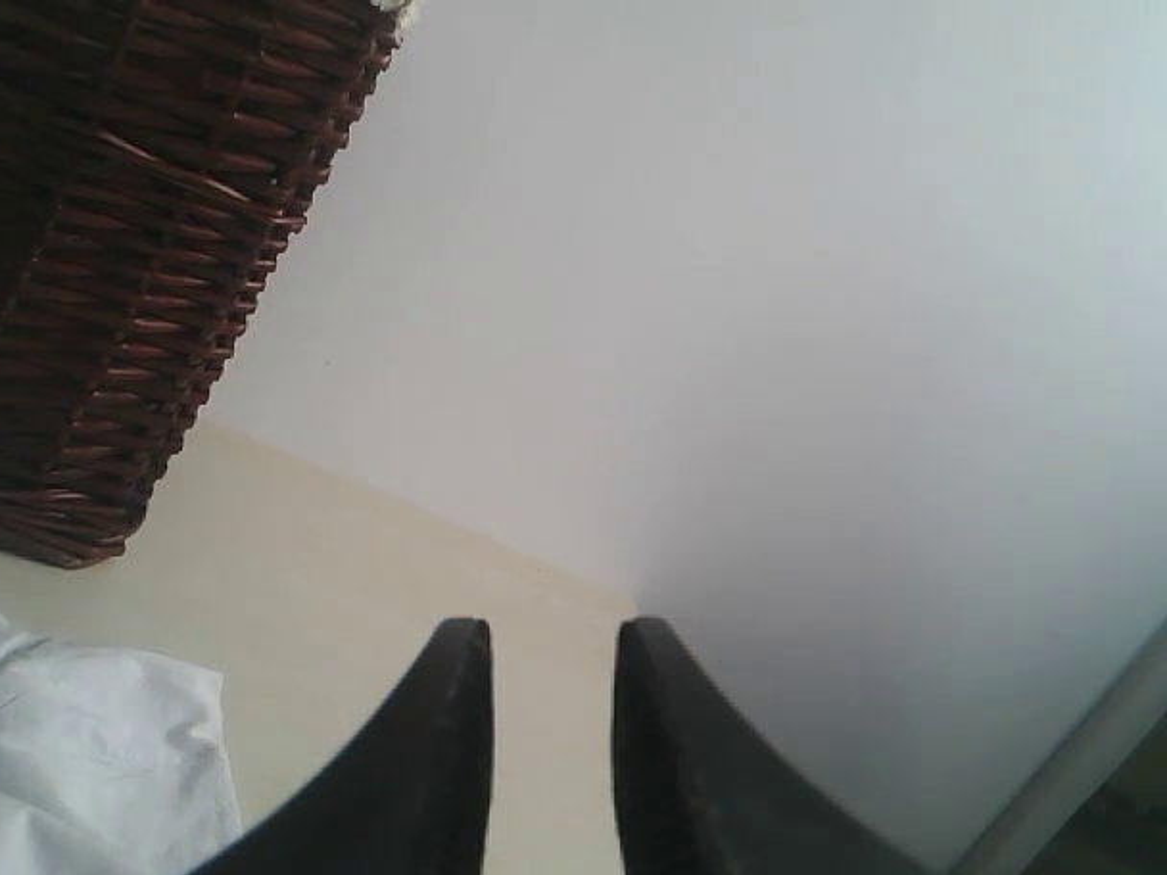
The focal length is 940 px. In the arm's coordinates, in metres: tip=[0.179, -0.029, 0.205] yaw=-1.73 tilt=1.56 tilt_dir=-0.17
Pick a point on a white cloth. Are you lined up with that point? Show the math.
White cloth: pixel (85, 785)
Where the gripper would land if lowered vertically: below the picture
Gap right in the picture ≈ -0.057 m
Gap up in the picture ≈ 0.184 m
Picture right, in the arm's axes = (cos(yaw), sin(yaw)) = (cos(-1.73), sin(-1.73)) = (-0.159, -0.987)
Picture up, in the arm's axes = (-sin(yaw), cos(yaw)) = (0.987, -0.159)
Move = gap right * picture right + gap up * picture up = -0.057 * (-0.159, -0.987) + 0.184 * (0.987, -0.159) = (0.191, 0.027) m
Target = tip + move = (0.179, -0.029) + (0.191, 0.027) = (0.370, -0.002) m
Length of the move = sqrt(0.191^2 + 0.027^2) = 0.193 m
Lined up (within 0.02 m)? 0.193 >= 0.02, so no
